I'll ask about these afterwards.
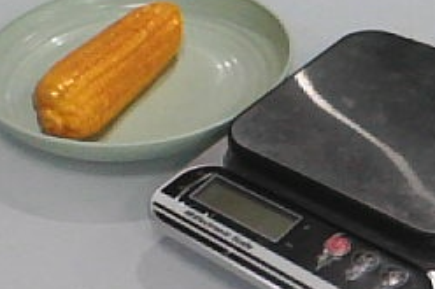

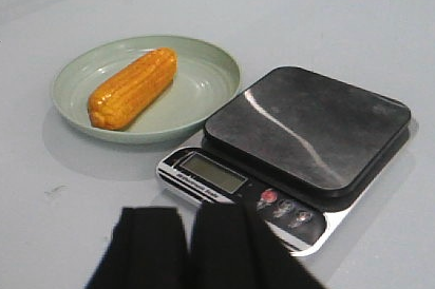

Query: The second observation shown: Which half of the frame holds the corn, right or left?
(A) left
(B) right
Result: A
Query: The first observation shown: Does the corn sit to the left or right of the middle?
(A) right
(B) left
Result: B
